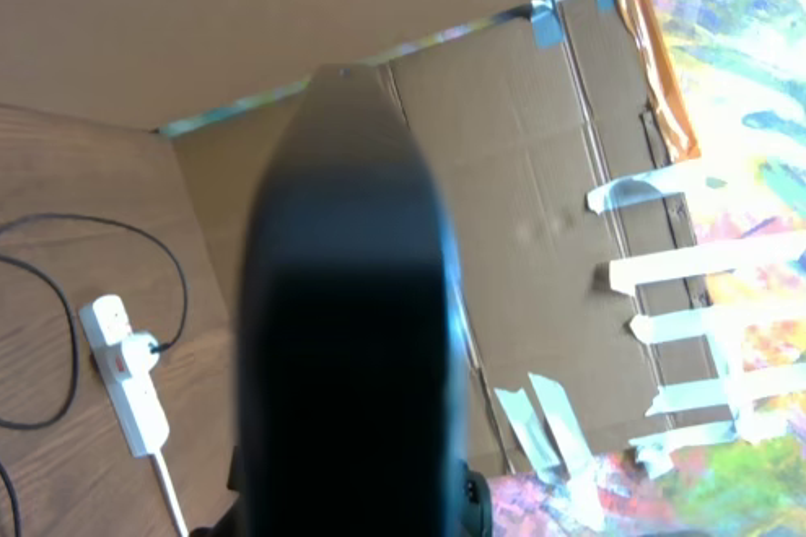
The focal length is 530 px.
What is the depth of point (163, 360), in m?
0.795
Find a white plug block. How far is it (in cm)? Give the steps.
Position in the image: (124, 355)
Edges: (105, 296), (162, 445)
Size in pixels = √((162 - 105)² + (445 - 296)²) = 160 px
Actual size ≈ 20.9 cm
Depth = focal length · actual size / size in pixels = 530 · 20.9 / 160 = 69.2 cm
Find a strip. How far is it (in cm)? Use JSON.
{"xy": [705, 259], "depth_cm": 91.7}
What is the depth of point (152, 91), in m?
0.731
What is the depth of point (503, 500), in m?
0.062
